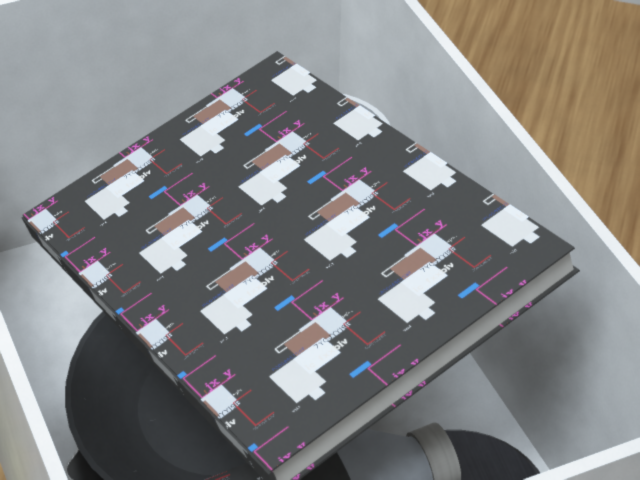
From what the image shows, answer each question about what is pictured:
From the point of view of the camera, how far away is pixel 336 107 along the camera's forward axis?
0.73 meters

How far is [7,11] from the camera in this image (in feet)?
2.57

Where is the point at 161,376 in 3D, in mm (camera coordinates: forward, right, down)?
(796, -82, 71)

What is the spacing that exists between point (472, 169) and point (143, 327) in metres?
0.20

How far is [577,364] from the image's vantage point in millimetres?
715

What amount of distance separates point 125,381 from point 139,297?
13.3cm

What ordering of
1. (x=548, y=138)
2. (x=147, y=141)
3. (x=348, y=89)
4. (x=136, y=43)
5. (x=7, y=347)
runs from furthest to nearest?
(x=548, y=138)
(x=348, y=89)
(x=136, y=43)
(x=147, y=141)
(x=7, y=347)

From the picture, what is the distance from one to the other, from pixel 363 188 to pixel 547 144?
31.6 cm

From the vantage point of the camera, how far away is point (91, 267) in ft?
2.27

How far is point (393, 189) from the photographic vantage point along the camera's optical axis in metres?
0.67

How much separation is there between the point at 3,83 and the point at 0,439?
194 mm

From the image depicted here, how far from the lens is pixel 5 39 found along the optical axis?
2.603 feet

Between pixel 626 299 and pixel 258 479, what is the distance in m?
0.18

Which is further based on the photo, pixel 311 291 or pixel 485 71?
pixel 485 71

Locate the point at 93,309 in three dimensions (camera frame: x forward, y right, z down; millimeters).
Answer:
(855, -126, 39)

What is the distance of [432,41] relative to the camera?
0.77 m

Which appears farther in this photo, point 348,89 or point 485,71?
point 485,71

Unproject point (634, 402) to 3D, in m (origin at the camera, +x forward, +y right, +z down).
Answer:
(0.672, 0.138, 0.071)

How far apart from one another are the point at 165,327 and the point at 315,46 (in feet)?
0.94

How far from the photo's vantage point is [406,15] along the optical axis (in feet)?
2.59

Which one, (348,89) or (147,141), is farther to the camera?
(348,89)

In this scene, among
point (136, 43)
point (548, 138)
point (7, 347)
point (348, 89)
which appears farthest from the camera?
point (548, 138)

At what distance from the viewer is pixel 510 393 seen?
0.80 meters
